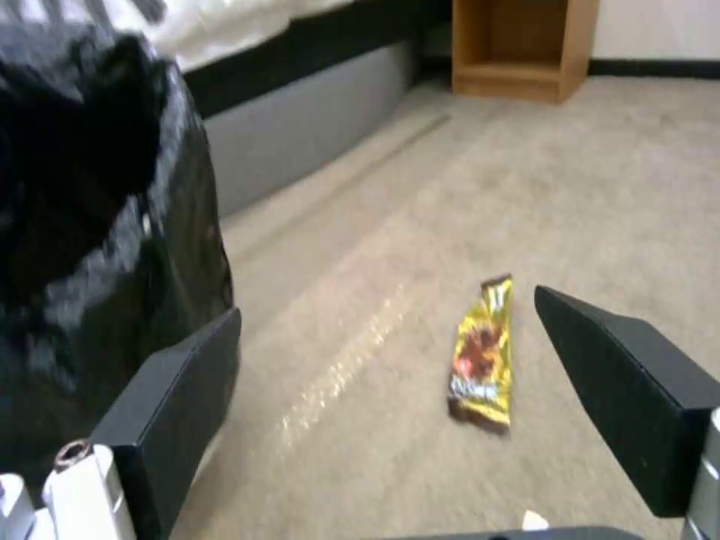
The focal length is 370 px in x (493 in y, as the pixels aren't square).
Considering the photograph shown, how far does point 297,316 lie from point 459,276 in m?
0.276

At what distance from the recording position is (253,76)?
853 millimetres

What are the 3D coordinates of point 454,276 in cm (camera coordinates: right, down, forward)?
(16.0, 1.4, 62.7)

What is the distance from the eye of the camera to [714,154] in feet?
2.696

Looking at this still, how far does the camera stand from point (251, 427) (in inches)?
18.19

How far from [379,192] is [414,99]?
65.3 cm

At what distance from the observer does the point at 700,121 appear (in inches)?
37.55

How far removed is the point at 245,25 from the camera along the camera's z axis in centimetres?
77.4

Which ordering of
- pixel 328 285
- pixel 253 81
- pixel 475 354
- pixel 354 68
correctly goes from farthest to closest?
pixel 354 68, pixel 253 81, pixel 328 285, pixel 475 354

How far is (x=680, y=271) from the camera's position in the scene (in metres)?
0.566

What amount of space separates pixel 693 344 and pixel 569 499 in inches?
10.44

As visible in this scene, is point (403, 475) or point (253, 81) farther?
point (253, 81)

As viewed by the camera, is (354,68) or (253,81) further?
(354,68)

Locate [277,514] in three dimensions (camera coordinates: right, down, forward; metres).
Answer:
(-0.086, 0.195, 0.382)

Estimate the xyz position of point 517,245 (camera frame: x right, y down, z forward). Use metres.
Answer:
(0.287, -0.027, 0.668)

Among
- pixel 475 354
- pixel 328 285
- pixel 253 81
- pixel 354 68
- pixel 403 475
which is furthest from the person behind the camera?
pixel 354 68

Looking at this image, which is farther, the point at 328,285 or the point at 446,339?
the point at 328,285

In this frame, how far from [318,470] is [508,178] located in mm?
681

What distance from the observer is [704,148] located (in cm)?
84.6

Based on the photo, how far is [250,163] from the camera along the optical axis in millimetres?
898

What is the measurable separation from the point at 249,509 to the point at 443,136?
94.6 cm

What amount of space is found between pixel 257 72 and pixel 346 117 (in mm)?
303

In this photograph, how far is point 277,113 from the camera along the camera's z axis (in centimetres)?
91.4
